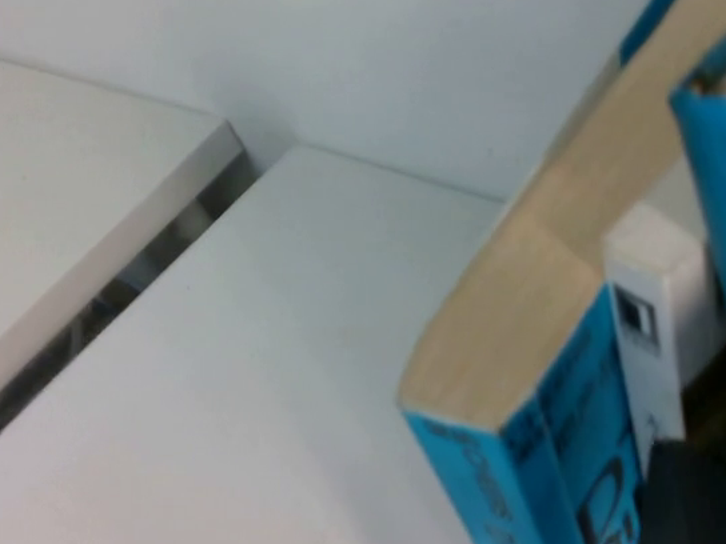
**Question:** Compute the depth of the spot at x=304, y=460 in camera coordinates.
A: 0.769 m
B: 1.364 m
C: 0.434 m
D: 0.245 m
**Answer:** C

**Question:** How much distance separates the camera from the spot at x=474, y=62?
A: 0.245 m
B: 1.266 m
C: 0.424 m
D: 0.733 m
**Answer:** C

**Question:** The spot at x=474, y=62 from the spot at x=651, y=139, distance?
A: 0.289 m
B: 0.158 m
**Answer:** A

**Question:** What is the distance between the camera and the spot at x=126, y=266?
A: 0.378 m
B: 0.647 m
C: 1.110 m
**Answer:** B

